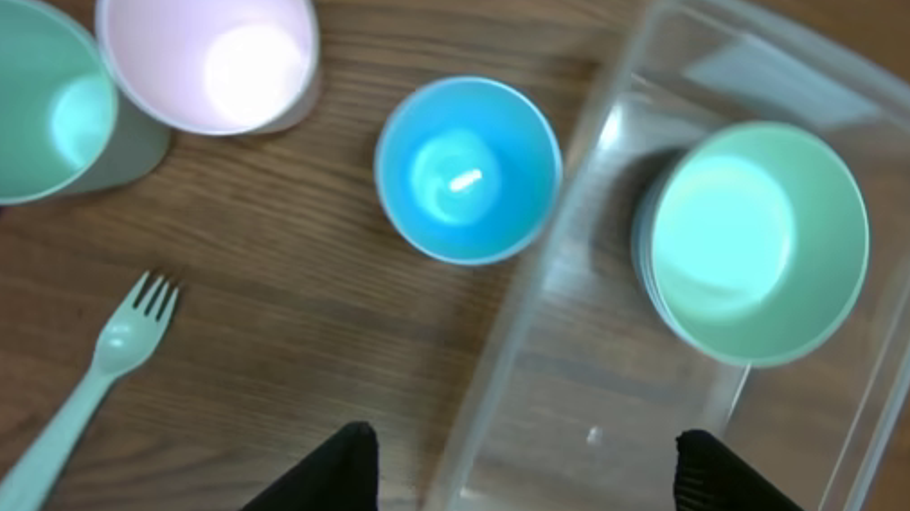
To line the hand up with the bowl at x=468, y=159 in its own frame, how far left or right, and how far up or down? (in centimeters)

left by 3.2cm, then down by 2.1cm

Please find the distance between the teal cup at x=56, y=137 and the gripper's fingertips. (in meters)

about 0.308m

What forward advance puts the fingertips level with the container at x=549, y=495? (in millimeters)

about 175mm

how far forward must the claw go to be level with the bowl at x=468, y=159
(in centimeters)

about 21.9cm

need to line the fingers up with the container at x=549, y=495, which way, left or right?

right

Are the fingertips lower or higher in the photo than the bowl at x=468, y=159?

lower

